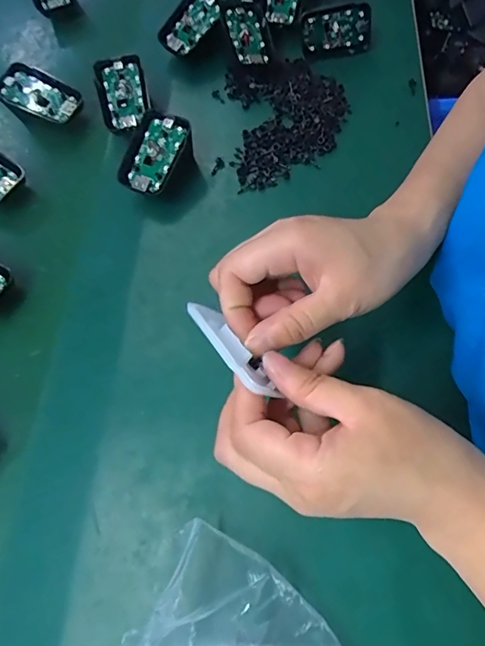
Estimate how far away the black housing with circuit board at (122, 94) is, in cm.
39.9
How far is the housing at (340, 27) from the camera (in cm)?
44.6
